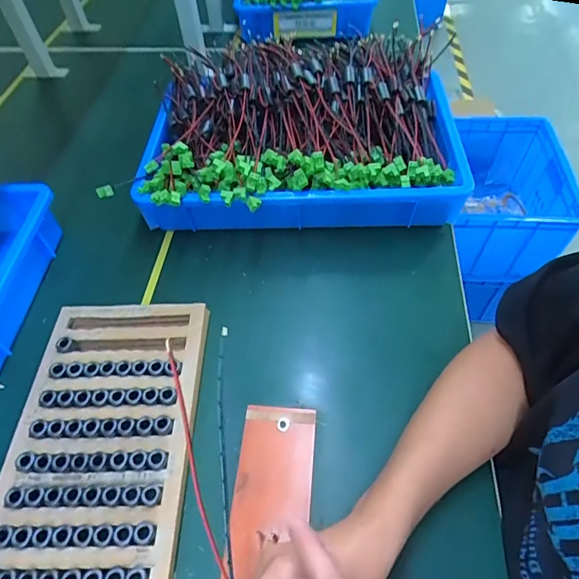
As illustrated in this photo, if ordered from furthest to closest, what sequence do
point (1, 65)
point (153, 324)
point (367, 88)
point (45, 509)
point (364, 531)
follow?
point (1, 65) → point (367, 88) → point (153, 324) → point (45, 509) → point (364, 531)

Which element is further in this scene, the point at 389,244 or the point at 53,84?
the point at 53,84

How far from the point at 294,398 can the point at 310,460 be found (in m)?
0.067

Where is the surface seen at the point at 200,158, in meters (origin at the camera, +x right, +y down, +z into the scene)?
(-0.114, -0.169, 0.561)

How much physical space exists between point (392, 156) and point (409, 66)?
0.158m

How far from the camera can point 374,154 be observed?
1.809 ft

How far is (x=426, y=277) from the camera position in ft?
1.816

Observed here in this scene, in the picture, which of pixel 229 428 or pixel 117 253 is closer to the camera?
pixel 229 428

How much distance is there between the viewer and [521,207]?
116.9cm

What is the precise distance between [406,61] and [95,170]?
1.733 ft

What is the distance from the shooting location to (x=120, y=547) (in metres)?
0.371

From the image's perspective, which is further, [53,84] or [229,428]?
[53,84]

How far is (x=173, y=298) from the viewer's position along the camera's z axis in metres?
0.552

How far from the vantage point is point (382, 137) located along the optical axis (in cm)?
54.9

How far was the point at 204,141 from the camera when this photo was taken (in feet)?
1.905

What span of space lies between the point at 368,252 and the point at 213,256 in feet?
0.676

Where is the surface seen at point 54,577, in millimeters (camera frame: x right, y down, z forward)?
(-193, 237, 358)

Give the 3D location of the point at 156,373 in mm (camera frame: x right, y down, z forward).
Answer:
(-140, 89, 459)

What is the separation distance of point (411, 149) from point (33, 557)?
23.21 inches

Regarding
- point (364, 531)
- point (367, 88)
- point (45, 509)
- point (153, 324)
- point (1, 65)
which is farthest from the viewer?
point (1, 65)

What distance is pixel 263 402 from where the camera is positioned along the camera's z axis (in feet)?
1.526

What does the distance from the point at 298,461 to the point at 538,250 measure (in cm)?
90.1

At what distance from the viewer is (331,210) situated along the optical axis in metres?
0.550
